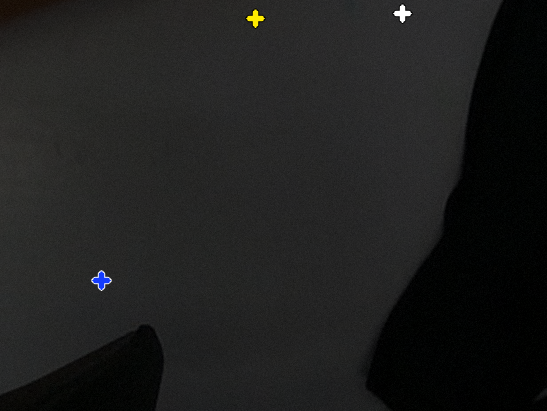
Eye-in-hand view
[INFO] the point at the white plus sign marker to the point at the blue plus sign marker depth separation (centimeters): 4.6
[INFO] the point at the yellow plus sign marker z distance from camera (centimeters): 28.9
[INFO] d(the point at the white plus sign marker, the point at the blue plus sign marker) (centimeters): 17.0
